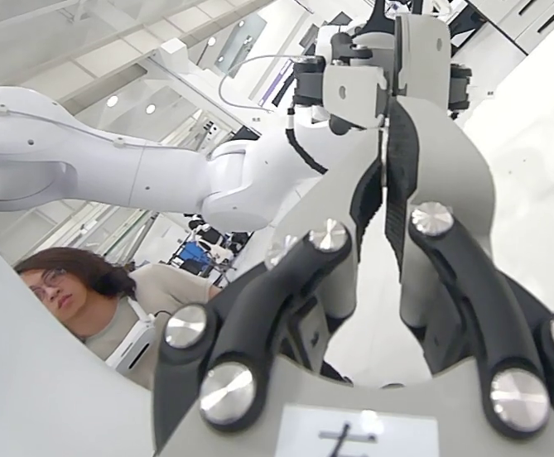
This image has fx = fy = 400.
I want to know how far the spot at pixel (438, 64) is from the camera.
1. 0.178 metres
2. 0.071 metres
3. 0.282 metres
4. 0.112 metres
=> 1
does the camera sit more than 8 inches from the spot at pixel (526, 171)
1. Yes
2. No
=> 1
